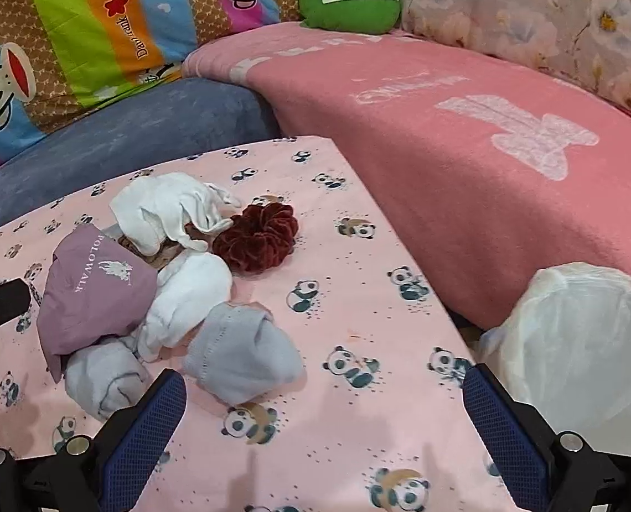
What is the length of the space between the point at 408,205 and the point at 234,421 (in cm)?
36.3

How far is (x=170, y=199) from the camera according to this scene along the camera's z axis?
0.270m

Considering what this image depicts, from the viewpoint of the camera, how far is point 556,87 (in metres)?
0.593

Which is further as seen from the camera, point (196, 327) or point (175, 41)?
point (175, 41)

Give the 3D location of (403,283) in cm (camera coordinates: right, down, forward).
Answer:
(7.1, 2.2, 26.8)

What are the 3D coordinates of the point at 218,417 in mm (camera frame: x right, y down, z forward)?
(-63, 102, 197)

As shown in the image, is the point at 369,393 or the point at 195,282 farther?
the point at 195,282

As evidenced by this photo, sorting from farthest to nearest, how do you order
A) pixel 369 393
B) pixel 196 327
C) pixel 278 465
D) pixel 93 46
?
1. pixel 93 46
2. pixel 196 327
3. pixel 369 393
4. pixel 278 465

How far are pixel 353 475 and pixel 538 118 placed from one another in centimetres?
55.6

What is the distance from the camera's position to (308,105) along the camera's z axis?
54.4 cm

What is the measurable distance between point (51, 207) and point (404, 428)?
0.539 meters

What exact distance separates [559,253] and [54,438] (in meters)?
0.493

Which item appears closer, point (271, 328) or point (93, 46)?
point (271, 328)

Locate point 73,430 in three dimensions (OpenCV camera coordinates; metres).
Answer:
(-0.181, 0.125, 0.182)

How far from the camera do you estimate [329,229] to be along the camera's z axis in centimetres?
32.0

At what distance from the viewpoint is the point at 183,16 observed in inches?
29.20

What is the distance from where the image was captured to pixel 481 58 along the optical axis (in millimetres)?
738

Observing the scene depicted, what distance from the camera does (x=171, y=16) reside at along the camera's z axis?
71.9 centimetres

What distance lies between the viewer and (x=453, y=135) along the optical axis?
1.222 ft

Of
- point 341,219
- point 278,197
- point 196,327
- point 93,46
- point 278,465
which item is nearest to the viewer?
point 278,465

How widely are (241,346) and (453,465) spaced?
14.5 cm

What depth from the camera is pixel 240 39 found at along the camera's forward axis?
2.789ft

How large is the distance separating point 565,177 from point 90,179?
725 millimetres
